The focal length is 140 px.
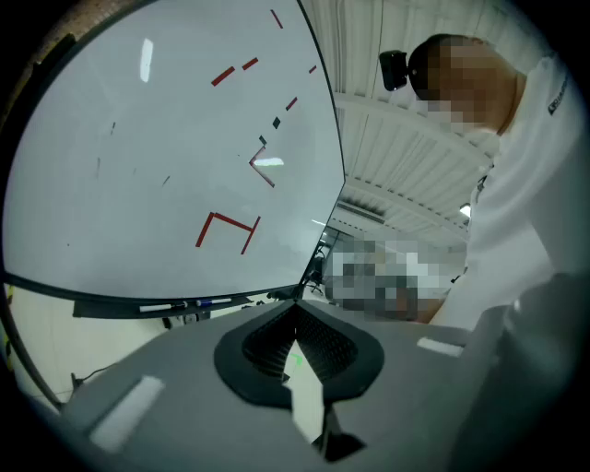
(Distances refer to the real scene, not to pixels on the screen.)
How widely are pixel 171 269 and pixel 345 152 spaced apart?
262.3 cm

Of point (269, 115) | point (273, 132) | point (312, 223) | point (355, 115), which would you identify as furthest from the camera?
point (355, 115)

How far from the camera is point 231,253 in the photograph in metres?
0.355

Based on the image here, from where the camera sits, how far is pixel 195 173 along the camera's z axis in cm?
20.8

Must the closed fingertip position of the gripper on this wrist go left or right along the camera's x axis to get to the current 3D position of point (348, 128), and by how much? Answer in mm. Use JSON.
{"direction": "right", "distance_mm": 736}

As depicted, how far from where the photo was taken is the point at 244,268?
1.389 feet

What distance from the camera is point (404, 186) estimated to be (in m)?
2.106

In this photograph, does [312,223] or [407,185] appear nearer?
[312,223]

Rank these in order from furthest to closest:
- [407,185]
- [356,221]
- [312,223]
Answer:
[356,221] > [407,185] > [312,223]

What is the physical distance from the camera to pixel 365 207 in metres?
3.517

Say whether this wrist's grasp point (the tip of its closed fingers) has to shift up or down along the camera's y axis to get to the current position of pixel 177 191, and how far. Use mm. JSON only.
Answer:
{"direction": "up", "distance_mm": 129}

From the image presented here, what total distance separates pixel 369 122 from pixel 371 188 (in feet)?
4.764

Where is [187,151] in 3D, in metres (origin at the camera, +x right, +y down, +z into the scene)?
(-0.182, -0.141, 0.179)

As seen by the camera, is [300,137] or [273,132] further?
[300,137]

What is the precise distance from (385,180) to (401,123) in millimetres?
1236

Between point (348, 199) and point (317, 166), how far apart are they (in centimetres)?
331.8

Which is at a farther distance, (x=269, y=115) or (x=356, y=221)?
(x=356, y=221)

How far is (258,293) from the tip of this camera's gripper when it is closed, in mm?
513

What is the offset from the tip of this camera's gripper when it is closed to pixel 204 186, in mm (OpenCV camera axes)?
(-183, -146, 123)

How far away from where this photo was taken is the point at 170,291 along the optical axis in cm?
22.7

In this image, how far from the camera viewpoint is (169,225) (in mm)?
198

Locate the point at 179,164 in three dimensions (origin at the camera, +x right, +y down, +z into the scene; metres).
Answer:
(-0.193, -0.117, 0.177)

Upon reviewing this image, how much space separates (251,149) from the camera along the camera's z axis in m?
0.286

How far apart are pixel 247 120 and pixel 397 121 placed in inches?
74.97

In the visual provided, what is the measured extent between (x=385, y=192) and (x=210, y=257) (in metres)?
3.160

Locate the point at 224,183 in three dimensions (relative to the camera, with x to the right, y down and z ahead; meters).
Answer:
(-0.150, -0.108, 0.267)

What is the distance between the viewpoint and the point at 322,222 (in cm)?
91.9
